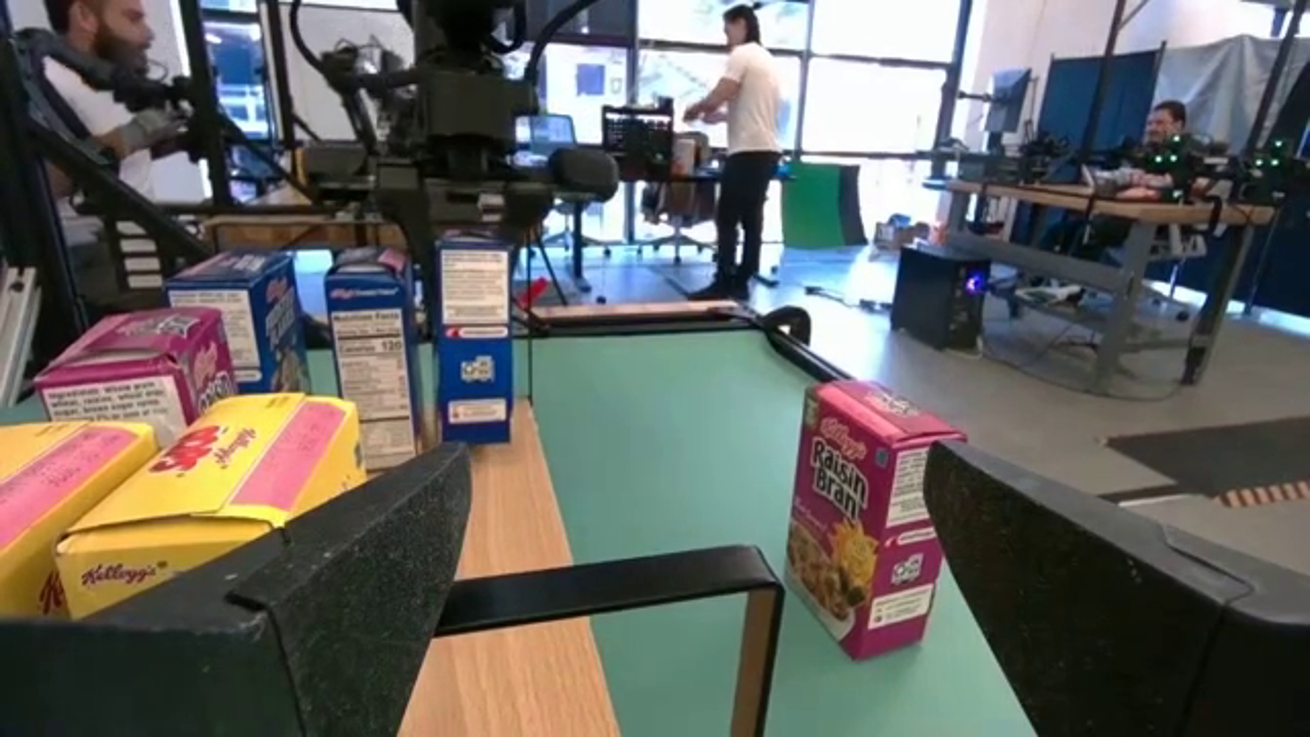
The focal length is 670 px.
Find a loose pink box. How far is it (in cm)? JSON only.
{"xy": [870, 514], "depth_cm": 31.0}
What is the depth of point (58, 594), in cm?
13.9
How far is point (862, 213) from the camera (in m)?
5.284
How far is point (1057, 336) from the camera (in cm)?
357.4
